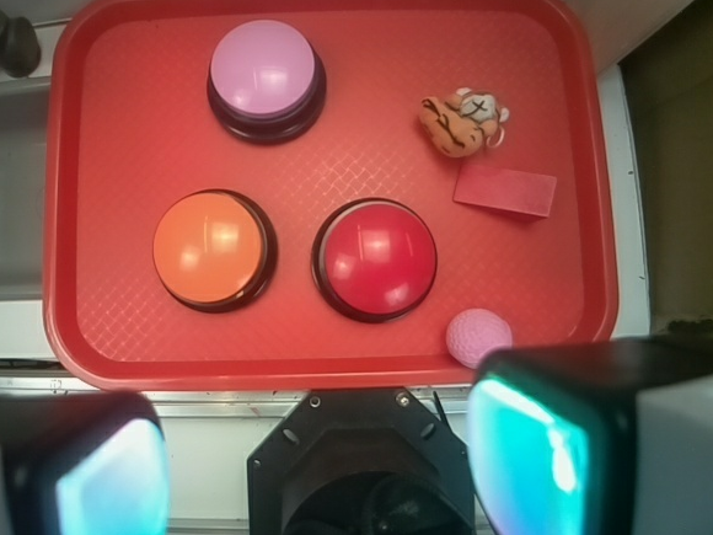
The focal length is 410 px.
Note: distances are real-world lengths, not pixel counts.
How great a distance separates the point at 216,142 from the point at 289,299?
0.136 m

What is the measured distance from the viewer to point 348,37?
323mm

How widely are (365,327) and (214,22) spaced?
0.277 metres

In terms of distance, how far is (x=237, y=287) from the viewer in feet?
0.885

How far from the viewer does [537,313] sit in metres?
0.314

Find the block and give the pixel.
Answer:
(504, 191)

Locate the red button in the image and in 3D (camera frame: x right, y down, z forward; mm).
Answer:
(375, 258), at (13, -6, 272)

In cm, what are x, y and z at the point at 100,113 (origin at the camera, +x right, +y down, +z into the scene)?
(-20.6, -12.5, 30.3)

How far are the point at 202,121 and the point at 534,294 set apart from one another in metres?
0.290

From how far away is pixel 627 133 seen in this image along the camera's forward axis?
0.347 metres

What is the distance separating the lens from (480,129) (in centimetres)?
28.9

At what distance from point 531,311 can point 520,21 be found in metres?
0.240

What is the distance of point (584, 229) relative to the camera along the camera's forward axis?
0.322 metres

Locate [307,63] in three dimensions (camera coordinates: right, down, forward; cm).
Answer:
(-3.4, -14.5, 28.4)

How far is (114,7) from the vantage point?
304 millimetres

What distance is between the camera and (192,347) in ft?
0.958
